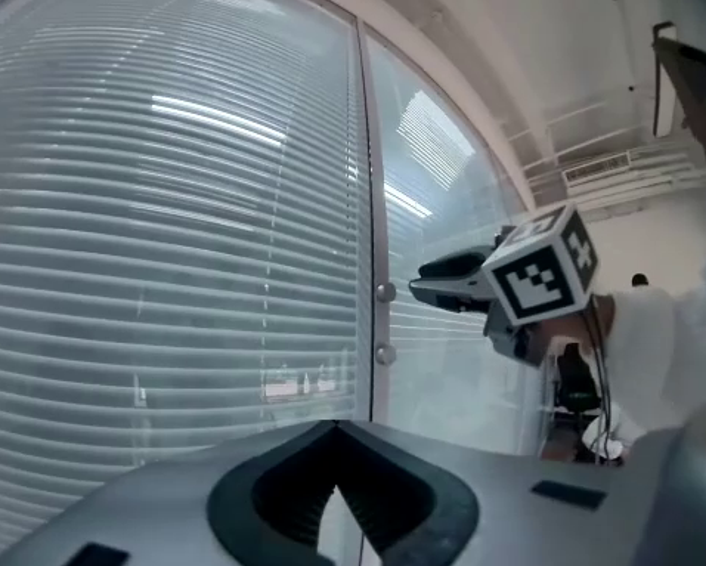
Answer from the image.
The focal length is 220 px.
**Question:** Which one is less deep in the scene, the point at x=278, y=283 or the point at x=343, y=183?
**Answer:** The point at x=278, y=283.

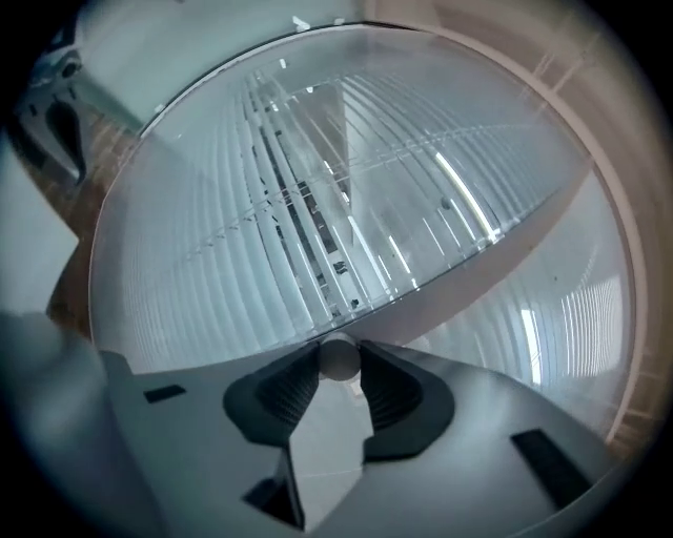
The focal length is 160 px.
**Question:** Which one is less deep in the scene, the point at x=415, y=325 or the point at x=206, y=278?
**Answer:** The point at x=415, y=325.

